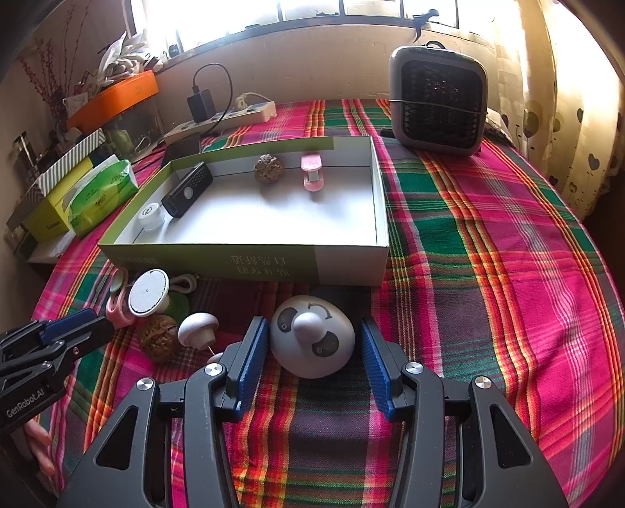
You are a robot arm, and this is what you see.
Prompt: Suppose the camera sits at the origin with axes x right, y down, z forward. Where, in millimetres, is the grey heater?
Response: (138, -187, 180)

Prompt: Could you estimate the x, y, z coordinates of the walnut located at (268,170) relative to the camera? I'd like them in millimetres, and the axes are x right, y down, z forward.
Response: (-40, -86, 209)

